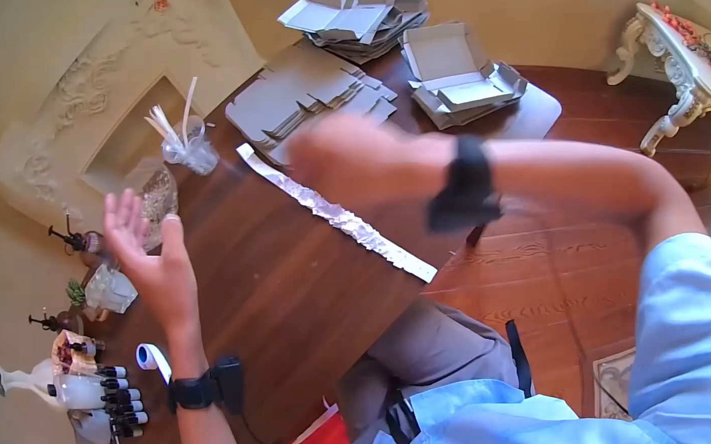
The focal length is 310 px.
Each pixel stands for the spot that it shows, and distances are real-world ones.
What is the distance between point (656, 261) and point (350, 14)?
0.69m

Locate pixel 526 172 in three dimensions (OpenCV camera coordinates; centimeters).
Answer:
(12.9, -3.8, 20.9)

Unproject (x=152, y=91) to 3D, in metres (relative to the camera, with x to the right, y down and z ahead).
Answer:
(-0.865, -0.521, 1.002)

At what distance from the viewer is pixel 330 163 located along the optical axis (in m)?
0.27

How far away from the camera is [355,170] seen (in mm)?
260

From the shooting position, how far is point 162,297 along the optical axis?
0.826ft

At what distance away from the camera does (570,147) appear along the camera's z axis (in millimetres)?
199

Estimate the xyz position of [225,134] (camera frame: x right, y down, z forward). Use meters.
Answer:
(-0.277, -0.179, 0.594)

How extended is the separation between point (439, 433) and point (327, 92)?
0.56 metres

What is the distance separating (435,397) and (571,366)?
36.37 inches

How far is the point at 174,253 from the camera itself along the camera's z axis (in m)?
0.26

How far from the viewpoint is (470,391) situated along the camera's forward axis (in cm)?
39.8

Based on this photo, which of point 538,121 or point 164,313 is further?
point 538,121

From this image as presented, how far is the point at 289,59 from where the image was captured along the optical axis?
598mm

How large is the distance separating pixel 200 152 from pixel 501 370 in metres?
0.65

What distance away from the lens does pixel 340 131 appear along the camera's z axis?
0.25 m

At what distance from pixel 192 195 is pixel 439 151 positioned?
514mm

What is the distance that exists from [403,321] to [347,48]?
52.4 centimetres

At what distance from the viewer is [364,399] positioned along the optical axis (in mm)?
494
